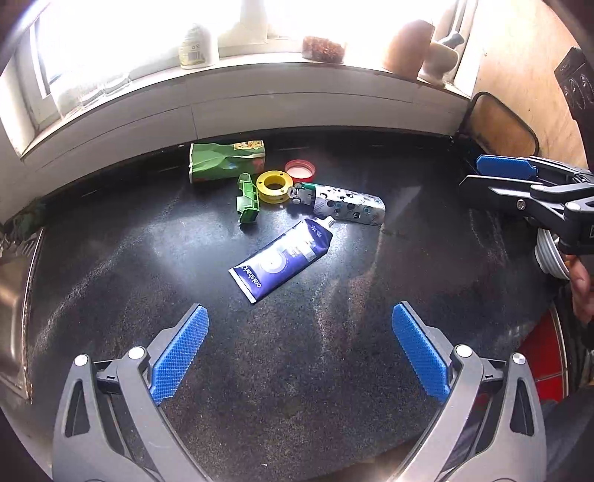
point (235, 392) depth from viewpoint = 20 centimetres
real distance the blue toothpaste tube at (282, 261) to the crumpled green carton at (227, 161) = 18 centimetres
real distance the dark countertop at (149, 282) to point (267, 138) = 31 centimetres
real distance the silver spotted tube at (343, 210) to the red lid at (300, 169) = 11 centimetres
